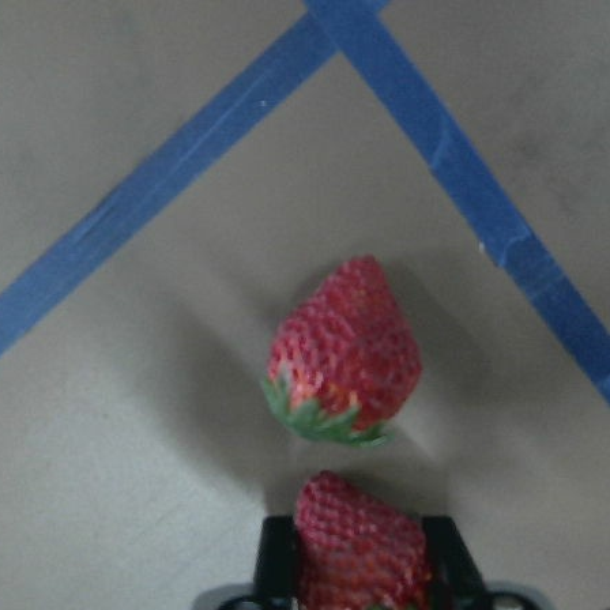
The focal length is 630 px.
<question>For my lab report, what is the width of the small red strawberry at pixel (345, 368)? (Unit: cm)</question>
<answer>3.2</answer>
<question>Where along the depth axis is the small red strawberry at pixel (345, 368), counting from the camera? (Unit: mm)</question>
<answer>120</answer>
